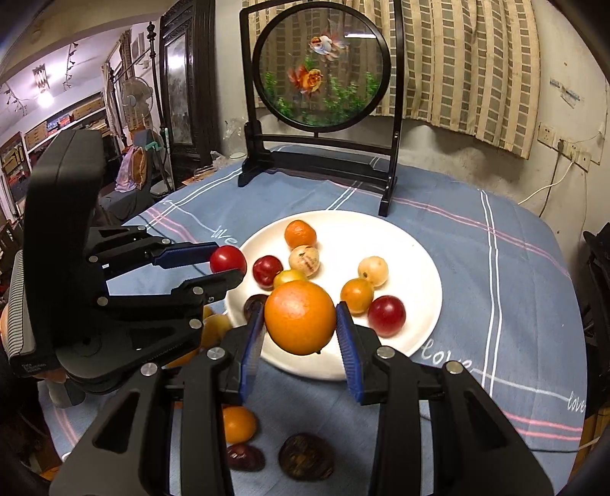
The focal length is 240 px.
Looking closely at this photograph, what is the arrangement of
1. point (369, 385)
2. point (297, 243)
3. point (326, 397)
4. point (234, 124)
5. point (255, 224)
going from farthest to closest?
point (234, 124)
point (255, 224)
point (297, 243)
point (326, 397)
point (369, 385)

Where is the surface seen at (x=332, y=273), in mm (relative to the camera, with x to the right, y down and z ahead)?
(39, 32, 300)

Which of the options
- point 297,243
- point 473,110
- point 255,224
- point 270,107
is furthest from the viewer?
point 473,110

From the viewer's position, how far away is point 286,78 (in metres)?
0.40

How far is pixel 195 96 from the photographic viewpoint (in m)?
1.17

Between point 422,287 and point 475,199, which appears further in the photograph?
point 475,199

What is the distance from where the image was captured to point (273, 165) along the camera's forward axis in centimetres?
55.9

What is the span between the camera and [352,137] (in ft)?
3.38

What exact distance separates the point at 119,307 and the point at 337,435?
191mm

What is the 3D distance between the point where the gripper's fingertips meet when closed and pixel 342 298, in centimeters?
12.3

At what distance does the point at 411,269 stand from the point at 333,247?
115 millimetres

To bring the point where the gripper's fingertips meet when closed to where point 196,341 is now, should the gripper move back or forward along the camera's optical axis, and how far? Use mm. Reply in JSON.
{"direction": "back", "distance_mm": 22}

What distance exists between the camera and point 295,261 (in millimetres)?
280

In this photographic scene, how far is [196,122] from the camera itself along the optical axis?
1.29 m

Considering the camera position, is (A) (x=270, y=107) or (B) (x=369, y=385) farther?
(A) (x=270, y=107)

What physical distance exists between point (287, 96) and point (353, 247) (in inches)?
13.99

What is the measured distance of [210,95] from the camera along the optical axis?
1250 mm

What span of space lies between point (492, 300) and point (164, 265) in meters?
0.37

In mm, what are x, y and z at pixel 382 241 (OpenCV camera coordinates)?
(115, -11, 321)

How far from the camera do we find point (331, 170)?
0.49m

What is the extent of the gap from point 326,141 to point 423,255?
31.2cm

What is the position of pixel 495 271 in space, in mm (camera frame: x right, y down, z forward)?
(292, 34, 263)

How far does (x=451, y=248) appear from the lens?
31.5 centimetres

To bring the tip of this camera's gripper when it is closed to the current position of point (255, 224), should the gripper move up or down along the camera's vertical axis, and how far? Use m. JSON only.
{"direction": "up", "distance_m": 0.079}

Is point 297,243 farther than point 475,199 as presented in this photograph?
No

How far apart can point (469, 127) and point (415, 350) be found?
929 mm

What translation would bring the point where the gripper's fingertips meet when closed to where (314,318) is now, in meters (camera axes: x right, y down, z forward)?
(0.004, -0.006, -0.028)
